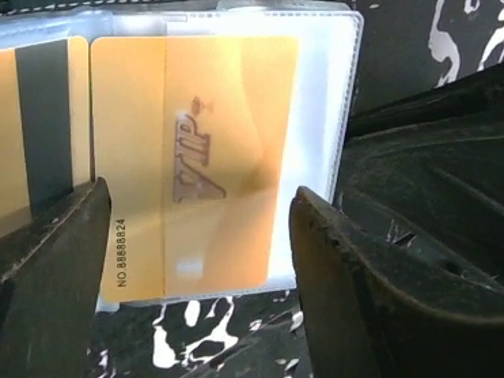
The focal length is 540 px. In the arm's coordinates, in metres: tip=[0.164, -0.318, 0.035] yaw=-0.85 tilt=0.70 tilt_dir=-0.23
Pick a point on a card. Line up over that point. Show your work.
Card: pixel (192, 110)
Spot straight below the gripper: (185, 188)
Gap right in the image: about 0.003 m
Gap up in the image: about 0.024 m
Image right, in the arm's axes = (cos(yaw), sin(yaw)) = (cos(-0.85), sin(-0.85)) = (0.660, -0.751)
Image up, in the arm's axes = (-sin(yaw), cos(yaw)) = (0.751, 0.660)
Move = gap right * image right + gap up * image up = 0.003 * (0.660, -0.751) + 0.024 * (0.751, 0.660) = (0.020, 0.014) m
Target = tip + move = (0.164, -0.318) + (0.020, 0.014) = (0.184, -0.304) m
Distance to move = sqrt(0.020^2 + 0.014^2) = 0.024 m
Lined up to begin with (within 0.02 m)? 0.024 >= 0.02, so no
